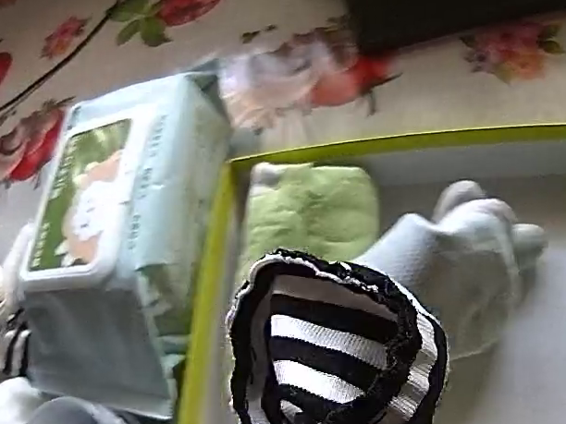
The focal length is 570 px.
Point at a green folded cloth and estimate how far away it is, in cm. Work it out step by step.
Pixel: (313, 209)
Edge pixels: (243, 219), (379, 219)
Size in the image = 379 − 243 = 136 px
Physical size ≈ 5.9 cm
Depth = focal length × physical size / size in the image = 570 × 5.9 / 136 = 24.7 cm
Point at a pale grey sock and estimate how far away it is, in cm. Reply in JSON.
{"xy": [465, 246], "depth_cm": 19.2}
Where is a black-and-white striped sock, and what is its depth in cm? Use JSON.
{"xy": [345, 367], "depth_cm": 10.9}
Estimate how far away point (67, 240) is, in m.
0.240
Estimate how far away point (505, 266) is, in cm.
20.1
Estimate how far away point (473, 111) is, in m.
0.281
